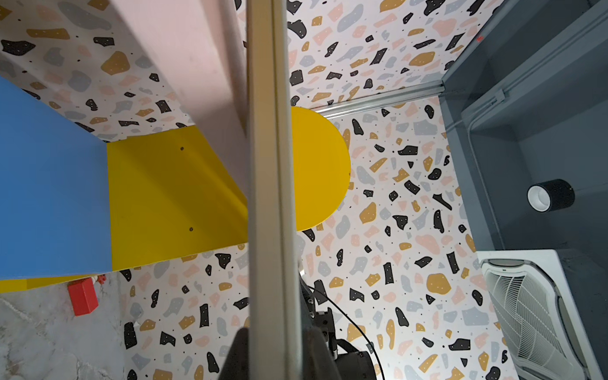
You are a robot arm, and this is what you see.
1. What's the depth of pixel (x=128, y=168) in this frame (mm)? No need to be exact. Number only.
445
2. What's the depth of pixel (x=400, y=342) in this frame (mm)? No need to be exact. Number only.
775
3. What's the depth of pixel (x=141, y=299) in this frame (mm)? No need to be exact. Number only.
730
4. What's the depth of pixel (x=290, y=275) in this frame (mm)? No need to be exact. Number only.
66
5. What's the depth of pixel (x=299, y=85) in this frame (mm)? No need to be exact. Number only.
653
